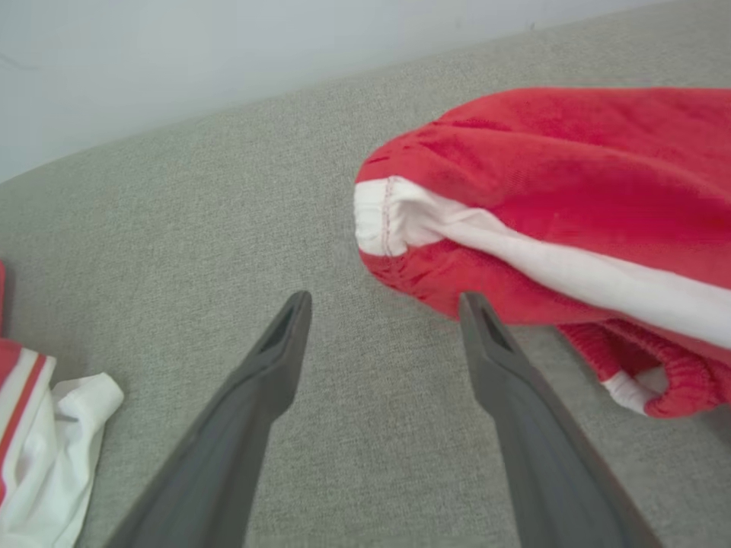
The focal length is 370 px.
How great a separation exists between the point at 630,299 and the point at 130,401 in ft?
0.695

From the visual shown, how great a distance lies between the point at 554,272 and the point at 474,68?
8.14 inches

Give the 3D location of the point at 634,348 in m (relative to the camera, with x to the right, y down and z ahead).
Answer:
(0.102, 0.028, 0.135)

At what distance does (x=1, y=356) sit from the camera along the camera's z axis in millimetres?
157

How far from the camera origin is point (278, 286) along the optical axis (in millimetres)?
192

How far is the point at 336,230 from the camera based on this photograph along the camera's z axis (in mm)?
200

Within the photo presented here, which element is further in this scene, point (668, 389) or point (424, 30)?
point (424, 30)

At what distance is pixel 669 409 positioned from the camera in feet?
0.374

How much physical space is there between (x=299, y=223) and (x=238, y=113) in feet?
0.436

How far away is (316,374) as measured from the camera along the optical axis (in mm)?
168

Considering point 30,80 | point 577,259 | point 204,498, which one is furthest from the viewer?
point 30,80

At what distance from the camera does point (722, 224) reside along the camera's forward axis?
0.114 m

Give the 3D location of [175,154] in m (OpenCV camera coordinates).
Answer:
(-0.138, -0.087, 0.268)

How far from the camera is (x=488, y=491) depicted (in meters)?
0.137

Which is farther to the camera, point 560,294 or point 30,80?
point 30,80

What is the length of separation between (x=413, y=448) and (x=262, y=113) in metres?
0.247

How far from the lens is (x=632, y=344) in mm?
135

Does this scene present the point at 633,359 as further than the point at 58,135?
No

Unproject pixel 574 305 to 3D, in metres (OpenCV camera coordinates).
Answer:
(0.065, 0.010, 0.113)

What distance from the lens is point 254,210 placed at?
8.67 inches

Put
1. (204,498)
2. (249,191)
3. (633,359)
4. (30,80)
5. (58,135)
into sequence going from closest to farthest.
(204,498), (633,359), (249,191), (30,80), (58,135)

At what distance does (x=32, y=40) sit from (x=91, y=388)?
37.3 cm

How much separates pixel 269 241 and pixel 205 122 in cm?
14.4
